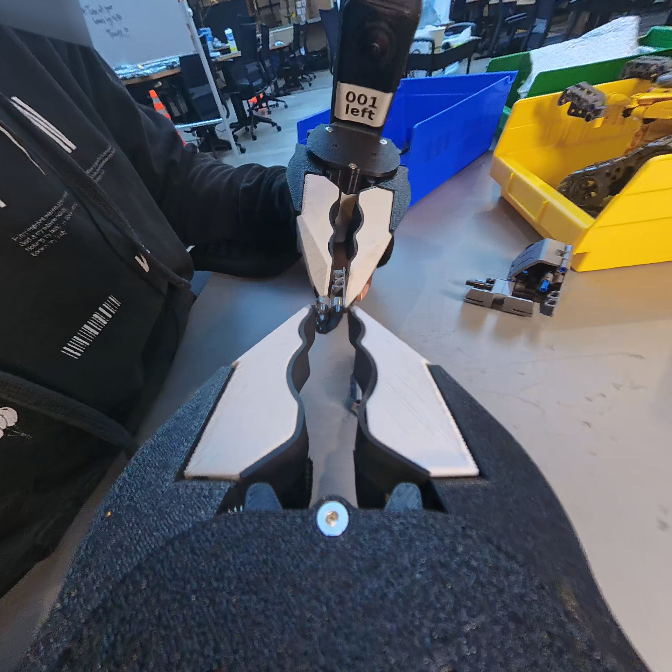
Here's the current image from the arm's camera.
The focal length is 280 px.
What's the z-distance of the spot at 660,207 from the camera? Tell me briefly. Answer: About 21.5 centimetres.
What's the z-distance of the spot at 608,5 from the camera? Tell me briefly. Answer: About 216.0 centimetres.
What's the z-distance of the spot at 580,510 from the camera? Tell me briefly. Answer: About 15.1 centimetres.
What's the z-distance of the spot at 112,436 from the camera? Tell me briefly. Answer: About 18.4 centimetres.
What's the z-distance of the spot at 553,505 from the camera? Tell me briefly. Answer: About 5.8 centimetres.
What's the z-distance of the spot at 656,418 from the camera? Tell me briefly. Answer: About 17.6 centimetres.
